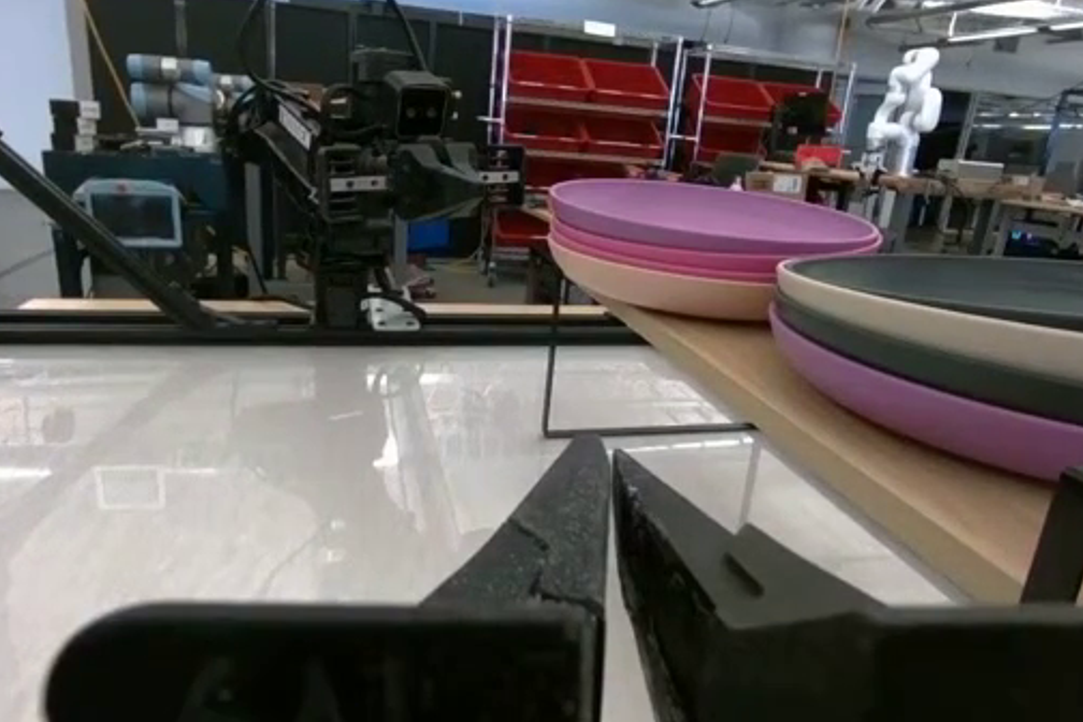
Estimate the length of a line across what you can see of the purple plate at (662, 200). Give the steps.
Actual size ≈ 17.4 cm
Edges: (552, 203), (877, 235)
Size in the image = sqrt((877 - 552)^2 + (235 - 203)^2) = 327 px
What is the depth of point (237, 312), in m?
0.75
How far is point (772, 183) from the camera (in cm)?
357.2
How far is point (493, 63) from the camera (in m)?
3.88
